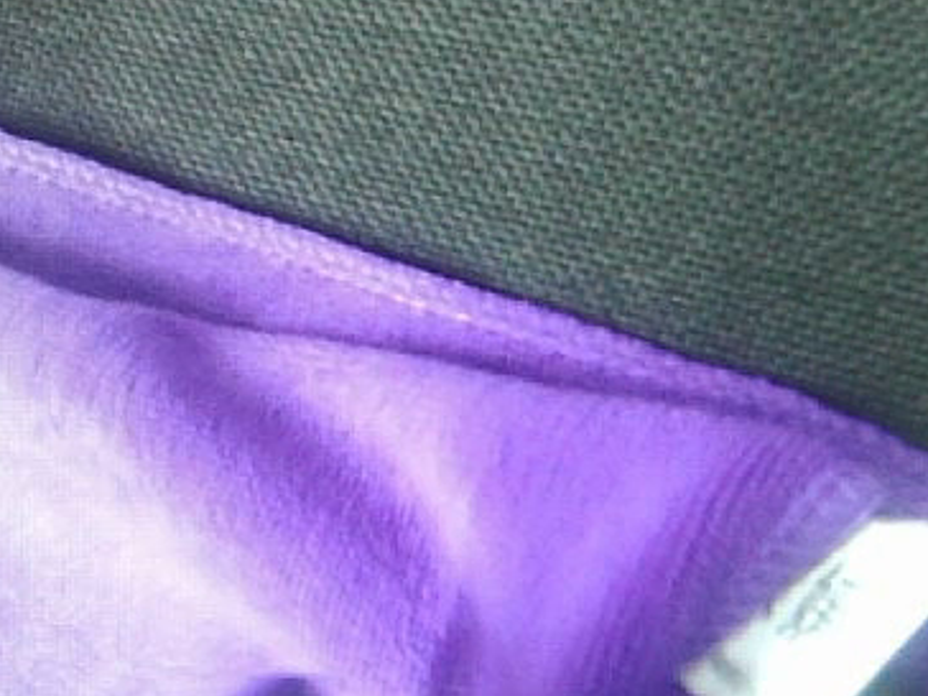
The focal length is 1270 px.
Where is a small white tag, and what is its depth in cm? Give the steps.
Location: (743, 679)
Opposite edges: (797, 582), (882, 667)
Span in the image = sqrt((882 - 797)**2 + (667 - 582)**2) = 120 px
True span ~ 1.1 cm
Depth = focal length * true span / span in the image = 1270 * 1.1 / 120 = 11.6 cm
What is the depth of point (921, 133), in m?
0.124
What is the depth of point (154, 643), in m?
0.155
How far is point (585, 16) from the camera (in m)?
0.136
